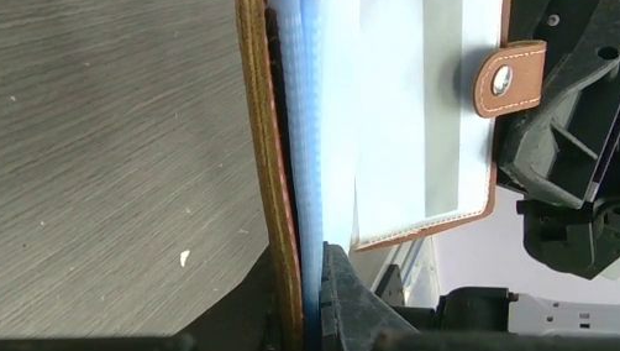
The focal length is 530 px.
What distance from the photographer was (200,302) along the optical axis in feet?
1.06

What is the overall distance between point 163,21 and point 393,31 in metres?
0.19

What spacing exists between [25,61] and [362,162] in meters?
0.15

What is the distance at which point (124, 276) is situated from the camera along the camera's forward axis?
26.7 cm

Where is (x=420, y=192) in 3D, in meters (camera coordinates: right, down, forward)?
(0.037, 0.006, 0.178)

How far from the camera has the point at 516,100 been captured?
0.18 m

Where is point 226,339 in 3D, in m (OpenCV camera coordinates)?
(-0.012, 0.024, 0.078)

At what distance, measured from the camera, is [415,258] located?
771 millimetres

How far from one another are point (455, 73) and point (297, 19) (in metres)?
0.09

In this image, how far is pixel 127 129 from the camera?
0.901 ft

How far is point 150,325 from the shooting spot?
28.2 cm

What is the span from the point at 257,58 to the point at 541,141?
0.15 meters

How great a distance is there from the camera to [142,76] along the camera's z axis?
11.28 inches

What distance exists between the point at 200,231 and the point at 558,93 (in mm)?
214

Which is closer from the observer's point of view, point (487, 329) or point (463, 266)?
point (487, 329)

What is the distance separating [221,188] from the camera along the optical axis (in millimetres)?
348

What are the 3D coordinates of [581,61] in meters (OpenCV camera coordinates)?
(0.108, -0.045, 0.211)

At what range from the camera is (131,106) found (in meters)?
0.28

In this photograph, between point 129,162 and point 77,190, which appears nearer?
point 77,190

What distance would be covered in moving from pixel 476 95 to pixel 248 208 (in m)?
0.23

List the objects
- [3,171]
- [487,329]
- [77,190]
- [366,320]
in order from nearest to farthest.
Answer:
1. [366,320]
2. [3,171]
3. [77,190]
4. [487,329]

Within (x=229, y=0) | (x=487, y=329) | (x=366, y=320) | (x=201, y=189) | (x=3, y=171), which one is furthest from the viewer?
(x=487, y=329)
